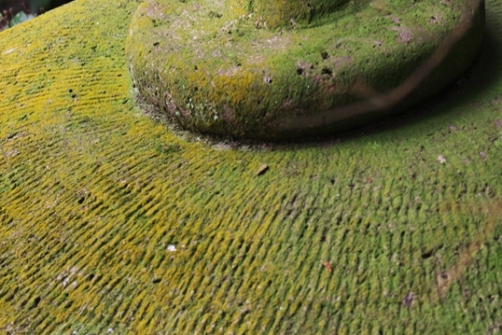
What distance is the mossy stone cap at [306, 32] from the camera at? 1.153 m.
